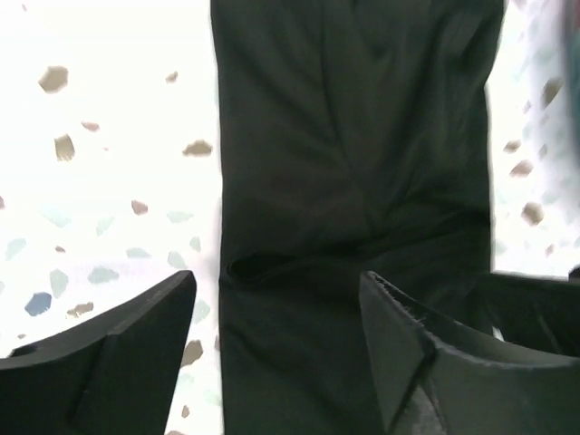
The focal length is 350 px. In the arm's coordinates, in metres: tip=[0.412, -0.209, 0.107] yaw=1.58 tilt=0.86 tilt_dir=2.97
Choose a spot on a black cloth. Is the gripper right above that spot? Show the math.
Black cloth: at (353, 111)
Going straight down, the gripper lands at: (255, 258)
Gap right in the image ≈ 0.066 m
Gap up in the image ≈ 0.098 m
Image right, in the arm's axes = (cos(yaw), sin(yaw)) = (cos(1.58), sin(1.58)) = (-0.009, 1.000)
Image up, in the arm's axes = (-sin(yaw), cos(yaw)) = (-1.000, -0.009)
Move = gap right × image right + gap up × image up = 0.066 × (-0.009, 1.000) + 0.098 × (-1.000, -0.009) = (-0.099, 0.065) m
Goal = tip + move = (0.412, -0.209) + (-0.099, 0.065) = (0.313, -0.144) m
Length of the move = √((-0.099)² + 0.065²) = 0.118 m
Lined up (within 0.02 m)? 0.118 ≥ 0.02, so no
